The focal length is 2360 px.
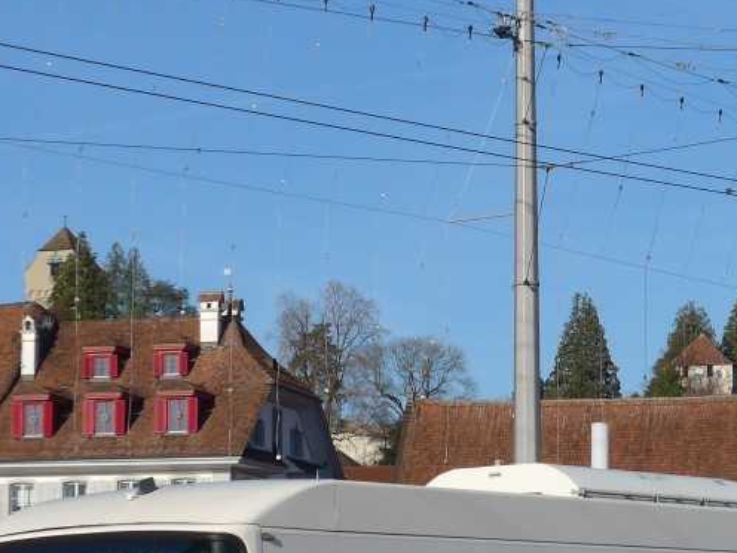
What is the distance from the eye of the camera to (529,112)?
85.2 feet

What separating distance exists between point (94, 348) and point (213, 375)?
13.5 ft

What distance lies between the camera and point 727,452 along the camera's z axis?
77.9 metres

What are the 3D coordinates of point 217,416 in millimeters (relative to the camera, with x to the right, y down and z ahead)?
(-4638, 4337, 73248)

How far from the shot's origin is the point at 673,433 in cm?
7868

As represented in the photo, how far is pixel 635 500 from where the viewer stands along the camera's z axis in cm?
1890

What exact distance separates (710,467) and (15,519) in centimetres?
6329

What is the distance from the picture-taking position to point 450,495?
17000mm

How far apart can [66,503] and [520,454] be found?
8722 mm

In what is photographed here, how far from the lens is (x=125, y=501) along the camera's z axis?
1572 cm

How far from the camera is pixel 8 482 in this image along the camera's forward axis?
73.6 m

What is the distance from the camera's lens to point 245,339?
76928 mm

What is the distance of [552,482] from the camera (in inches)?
725

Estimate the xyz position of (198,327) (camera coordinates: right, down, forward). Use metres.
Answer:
(-5.47, 1.66, 76.81)

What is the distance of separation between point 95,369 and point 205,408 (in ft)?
14.5

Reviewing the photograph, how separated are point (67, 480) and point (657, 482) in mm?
55068

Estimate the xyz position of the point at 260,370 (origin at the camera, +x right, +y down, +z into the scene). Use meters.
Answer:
(-3.39, 2.98, 74.84)

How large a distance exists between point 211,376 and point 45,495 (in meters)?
6.43
